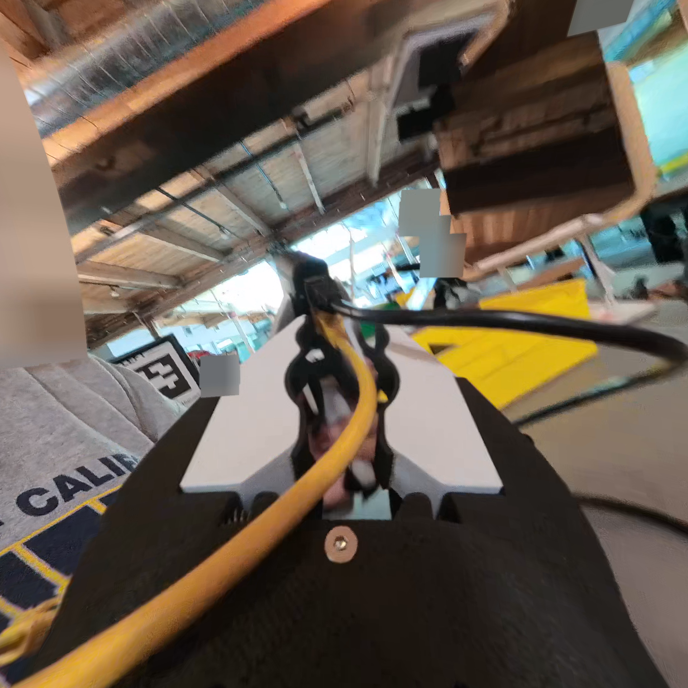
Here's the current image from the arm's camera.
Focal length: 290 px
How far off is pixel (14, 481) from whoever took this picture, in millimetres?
190 millimetres
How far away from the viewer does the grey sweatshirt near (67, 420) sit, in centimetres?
24 centimetres
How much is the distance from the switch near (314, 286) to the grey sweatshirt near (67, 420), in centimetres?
25 centimetres
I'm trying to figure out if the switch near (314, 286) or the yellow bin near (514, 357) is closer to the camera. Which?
The switch
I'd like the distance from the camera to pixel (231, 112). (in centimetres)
211 centimetres
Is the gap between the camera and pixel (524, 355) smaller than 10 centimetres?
No
